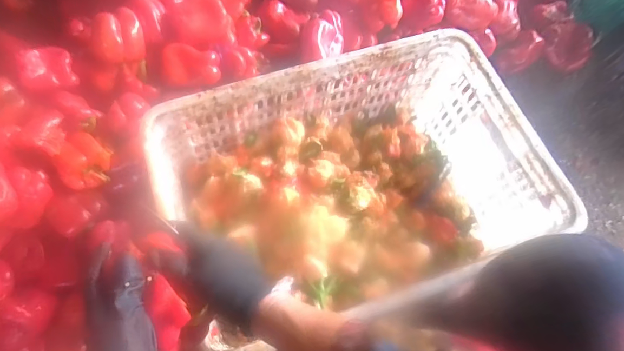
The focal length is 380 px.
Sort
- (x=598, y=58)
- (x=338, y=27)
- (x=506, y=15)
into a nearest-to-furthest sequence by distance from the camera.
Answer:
(x=338, y=27) → (x=506, y=15) → (x=598, y=58)

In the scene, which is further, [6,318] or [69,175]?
[69,175]

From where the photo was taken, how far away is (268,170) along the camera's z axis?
2.033ft

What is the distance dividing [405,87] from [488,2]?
14.18 inches

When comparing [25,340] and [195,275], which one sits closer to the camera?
[195,275]

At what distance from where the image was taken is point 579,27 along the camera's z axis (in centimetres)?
93.2

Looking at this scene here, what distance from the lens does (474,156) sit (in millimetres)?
669

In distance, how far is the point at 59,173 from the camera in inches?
22.79

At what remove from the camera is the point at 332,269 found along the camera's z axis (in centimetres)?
58.4

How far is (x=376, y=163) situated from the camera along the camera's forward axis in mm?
695

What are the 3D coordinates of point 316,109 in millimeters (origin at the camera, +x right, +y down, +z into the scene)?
(6, -114, 666)

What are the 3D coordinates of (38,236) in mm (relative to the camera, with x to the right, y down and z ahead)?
(-443, 98, 577)

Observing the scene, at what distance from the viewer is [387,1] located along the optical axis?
2.773 feet

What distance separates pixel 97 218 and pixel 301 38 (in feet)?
1.807

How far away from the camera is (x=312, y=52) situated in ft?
2.457

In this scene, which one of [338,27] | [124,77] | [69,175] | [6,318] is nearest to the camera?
[6,318]

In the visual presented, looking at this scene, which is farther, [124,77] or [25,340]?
[124,77]

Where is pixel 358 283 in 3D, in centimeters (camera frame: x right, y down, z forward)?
(6.9, 16.6, 58.6)

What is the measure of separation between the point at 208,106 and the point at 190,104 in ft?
0.092

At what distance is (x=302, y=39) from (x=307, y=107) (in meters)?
0.248

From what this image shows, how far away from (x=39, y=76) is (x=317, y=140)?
479 millimetres

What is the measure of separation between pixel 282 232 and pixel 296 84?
22.5cm

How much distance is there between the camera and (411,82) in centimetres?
70.9
